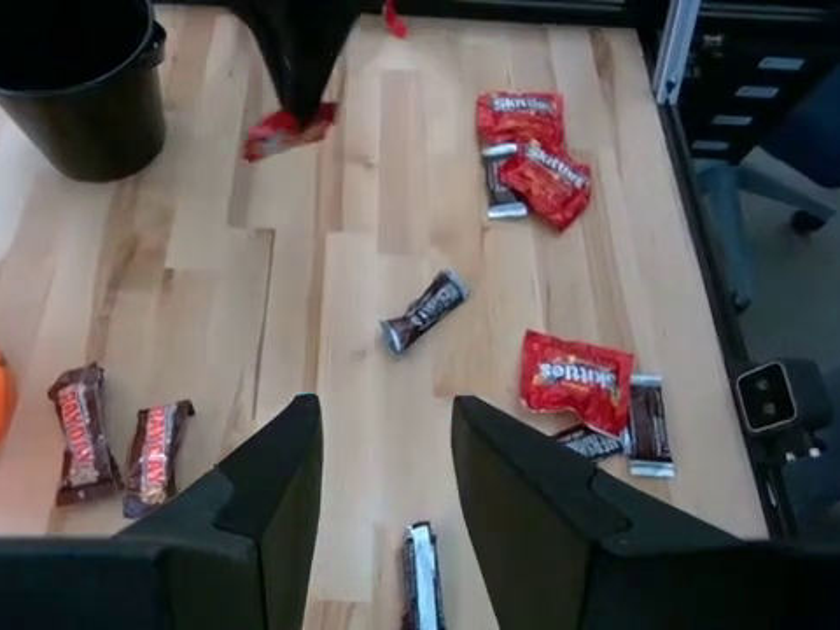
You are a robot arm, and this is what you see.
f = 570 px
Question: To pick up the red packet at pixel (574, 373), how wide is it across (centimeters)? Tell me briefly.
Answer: Looks like 8.1 cm.

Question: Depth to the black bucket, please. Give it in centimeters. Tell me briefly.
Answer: 49.0 cm from the camera.

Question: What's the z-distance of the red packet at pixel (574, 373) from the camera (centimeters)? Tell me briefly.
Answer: Roughly 41.9 cm.

